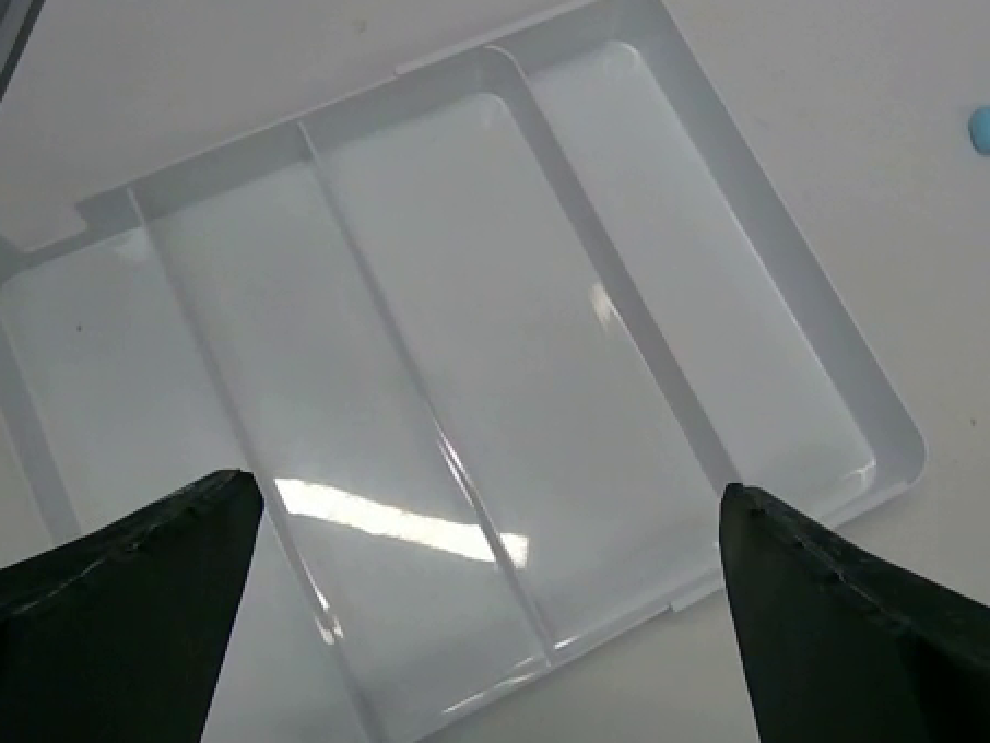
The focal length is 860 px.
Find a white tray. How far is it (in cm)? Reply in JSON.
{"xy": [501, 304], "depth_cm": 40.5}
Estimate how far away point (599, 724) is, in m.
0.367
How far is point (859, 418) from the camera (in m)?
0.405
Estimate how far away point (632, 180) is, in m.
0.429
